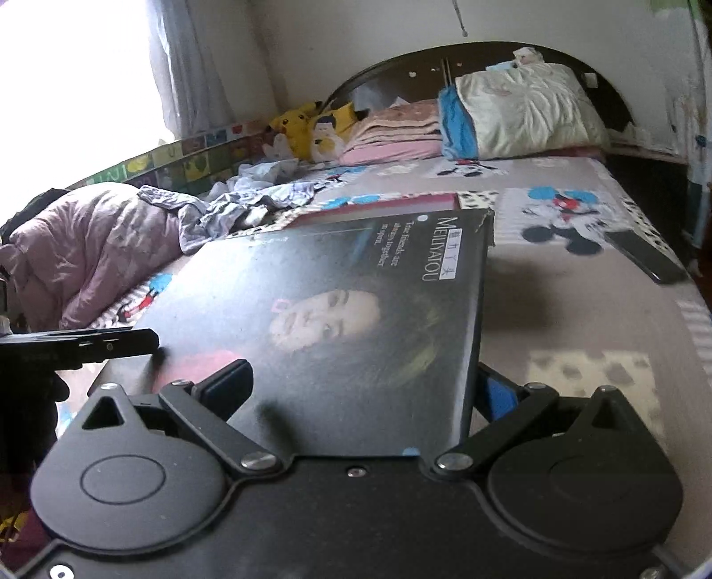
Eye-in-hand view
Q1. How far away from the viewer does the bed at (579,312) sit?
A) 17 centimeters B) 9 centimeters C) 33 centimeters
A1. C) 33 centimeters

Q2. How far does the surface at (542,114) lie from the point of view of this shot?
A) 98 centimeters B) 310 centimeters C) 174 centimeters D) 55 centimeters
A2. A) 98 centimeters

Q3. Measure the straight-line distance from the surface at (249,263) to the bed at (579,312).
A) 21 centimeters B) 13 centimeters C) 35 centimeters D) 8 centimeters
A3. C) 35 centimeters

Q4. Please report the distance between the lens and the surface at (208,22).
A) 138 centimeters B) 94 centimeters C) 64 centimeters
A4. A) 138 centimeters

Q5. whats closer to the camera the surface at (249,372) or the surface at (520,75)
A) the surface at (520,75) B) the surface at (249,372)
A5. B) the surface at (249,372)

Q6. Does the gap between the lens and the surface at (198,320) exceed 12 centimeters?
A) Yes B) No
A6. A) Yes

Q7. closest to cam between the surface at (249,263) and the surface at (135,88)?
A) the surface at (249,263) B) the surface at (135,88)
A7. A) the surface at (249,263)

